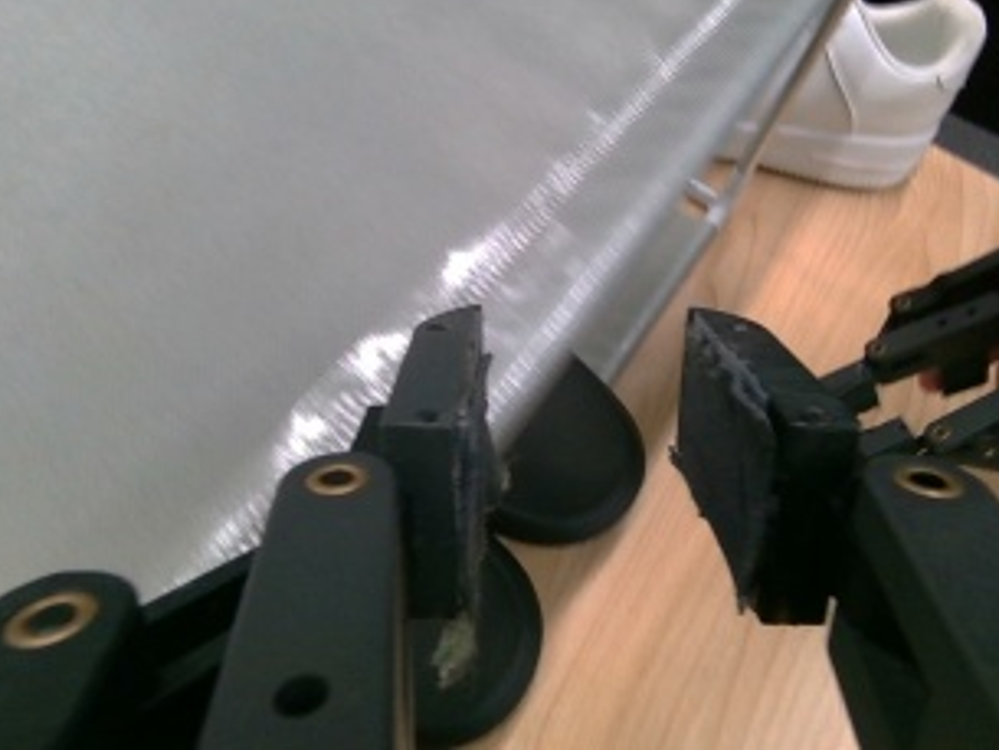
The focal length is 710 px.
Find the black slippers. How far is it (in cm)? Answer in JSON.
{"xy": [565, 456], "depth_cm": 30.4}
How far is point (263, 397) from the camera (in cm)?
14.3
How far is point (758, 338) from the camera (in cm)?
10.0
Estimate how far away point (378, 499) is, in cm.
7.1
